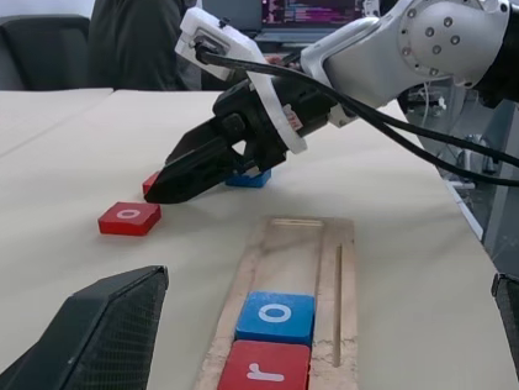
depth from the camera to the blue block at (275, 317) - 0.200 m
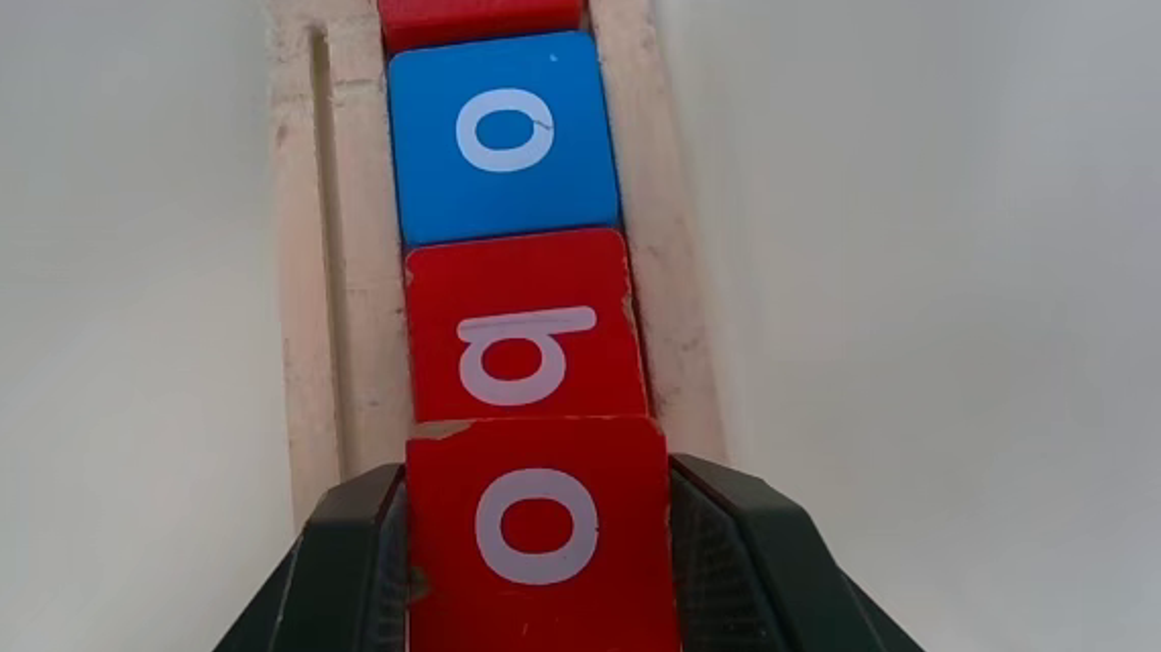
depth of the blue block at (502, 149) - 0.123 m
